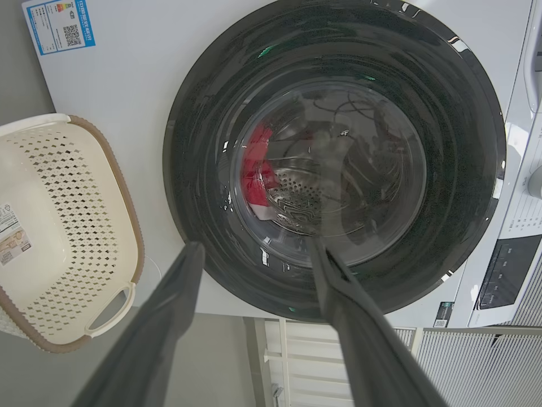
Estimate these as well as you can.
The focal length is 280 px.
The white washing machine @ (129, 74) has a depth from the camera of 36.6 centimeters.
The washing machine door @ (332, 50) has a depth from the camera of 31.3 centimeters.
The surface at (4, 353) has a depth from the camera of 36.3 centimeters.
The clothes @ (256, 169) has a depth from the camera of 46.1 centimeters.
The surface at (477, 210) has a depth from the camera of 35.9 centimeters.
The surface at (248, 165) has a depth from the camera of 45.0 centimeters.
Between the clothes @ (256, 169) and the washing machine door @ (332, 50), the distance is 21.1 centimeters.
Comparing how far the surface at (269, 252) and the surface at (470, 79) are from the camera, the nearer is the surface at (470, 79).
